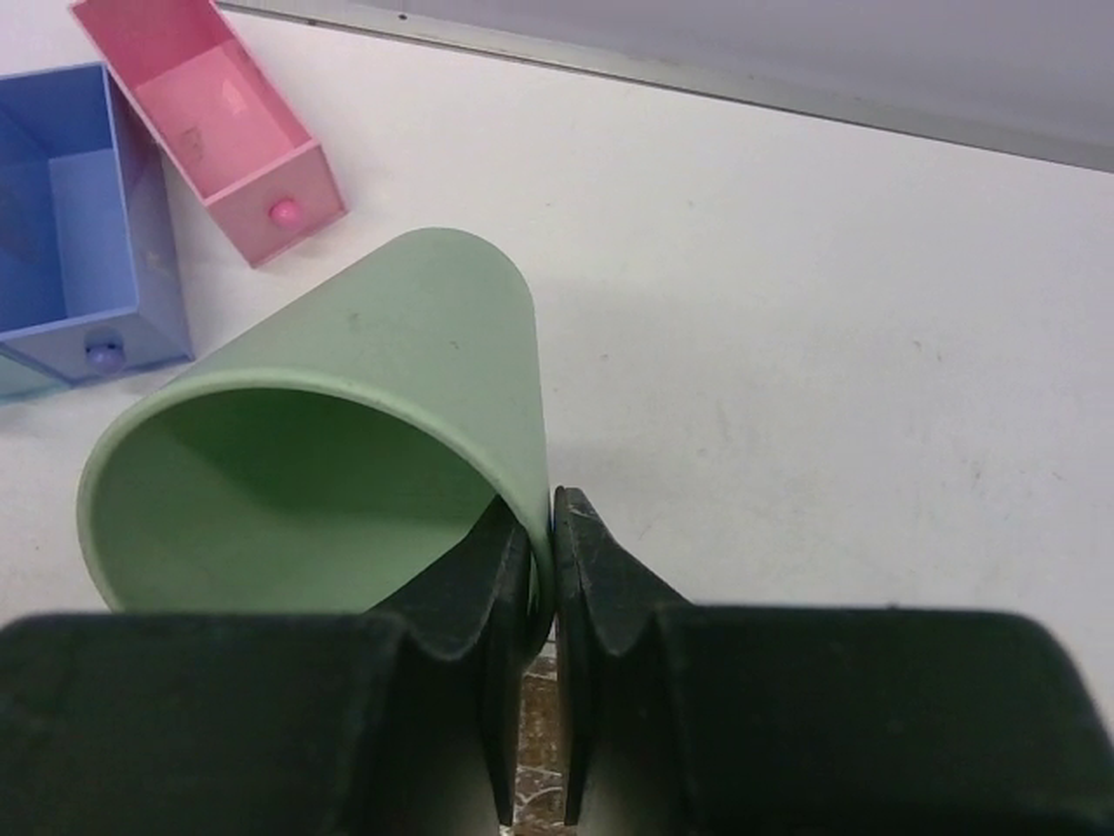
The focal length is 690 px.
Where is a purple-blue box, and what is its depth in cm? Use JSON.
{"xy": [91, 291], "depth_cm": 43.0}
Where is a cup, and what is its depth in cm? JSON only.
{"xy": [326, 453], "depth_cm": 18.8}
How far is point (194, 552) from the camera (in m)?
0.14
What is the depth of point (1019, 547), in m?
0.42
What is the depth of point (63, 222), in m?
0.44
